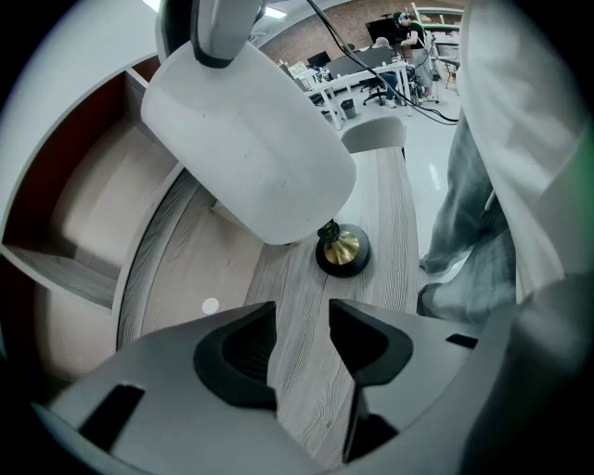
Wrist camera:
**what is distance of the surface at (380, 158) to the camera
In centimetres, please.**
Roughly 42.5 centimetres

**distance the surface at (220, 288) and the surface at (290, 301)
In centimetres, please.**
Roughly 20.9 centimetres

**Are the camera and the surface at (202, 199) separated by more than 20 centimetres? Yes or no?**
Yes

